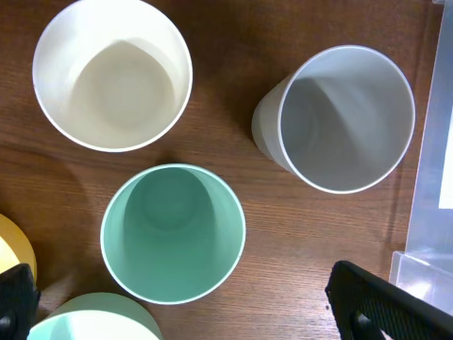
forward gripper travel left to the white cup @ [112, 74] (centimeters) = 16.5
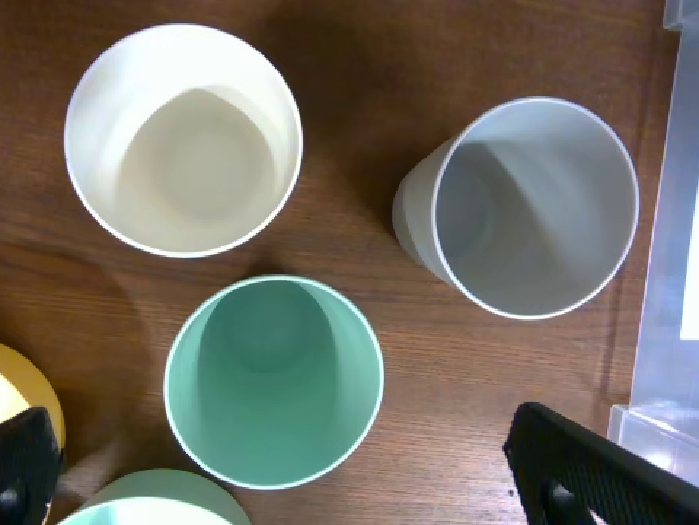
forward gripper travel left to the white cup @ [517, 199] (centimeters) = 14.9
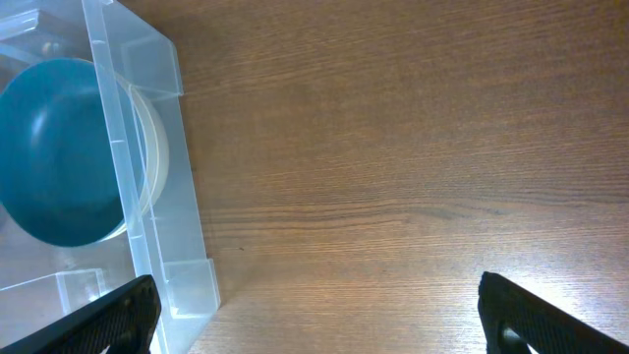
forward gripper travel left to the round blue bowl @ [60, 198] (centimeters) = 27.2
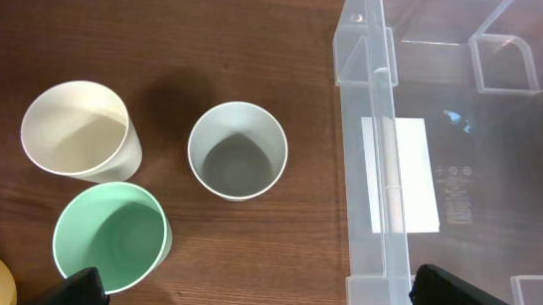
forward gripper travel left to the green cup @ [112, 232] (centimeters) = 17.0
